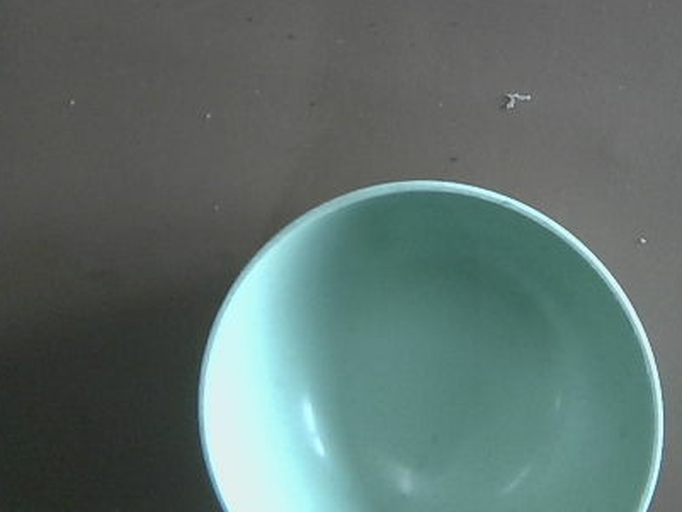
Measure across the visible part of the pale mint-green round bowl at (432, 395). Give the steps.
Real size ≈ 13.2 cm
Opposite edges: (203, 374), (655, 374)
Size in pixels = 655 − 203 = 452 px
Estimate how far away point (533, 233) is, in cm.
23.1
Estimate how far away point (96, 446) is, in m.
0.297
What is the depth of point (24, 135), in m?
0.299
